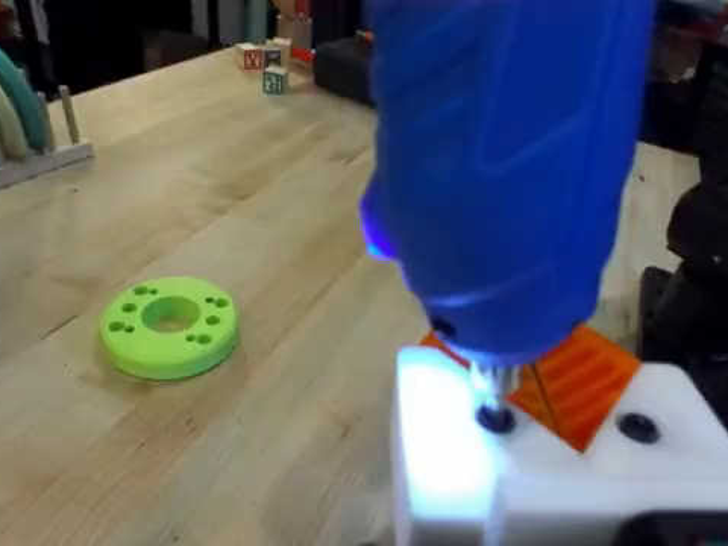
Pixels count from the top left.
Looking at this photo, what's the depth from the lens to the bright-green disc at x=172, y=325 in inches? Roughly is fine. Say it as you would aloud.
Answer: fifteen inches
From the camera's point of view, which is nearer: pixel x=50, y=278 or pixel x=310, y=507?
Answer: pixel x=310, y=507
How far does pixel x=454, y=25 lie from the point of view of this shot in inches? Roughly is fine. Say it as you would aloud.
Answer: four inches
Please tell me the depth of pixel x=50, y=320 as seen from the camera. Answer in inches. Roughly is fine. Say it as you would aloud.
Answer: fifteen inches
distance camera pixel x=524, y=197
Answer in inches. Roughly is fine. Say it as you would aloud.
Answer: four inches
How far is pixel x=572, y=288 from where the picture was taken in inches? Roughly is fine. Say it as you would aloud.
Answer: five inches
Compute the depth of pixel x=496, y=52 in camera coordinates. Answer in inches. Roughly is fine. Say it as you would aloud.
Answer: four inches
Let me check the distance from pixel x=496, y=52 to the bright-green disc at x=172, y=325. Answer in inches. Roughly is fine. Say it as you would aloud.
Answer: fourteen inches
